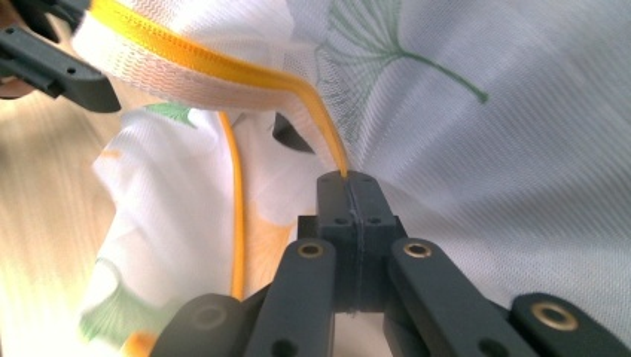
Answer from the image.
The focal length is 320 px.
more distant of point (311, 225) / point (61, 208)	point (61, 208)
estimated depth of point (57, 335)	0.169 m
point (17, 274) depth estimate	0.190 m
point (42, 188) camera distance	0.219 m
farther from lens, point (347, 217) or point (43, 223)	point (43, 223)
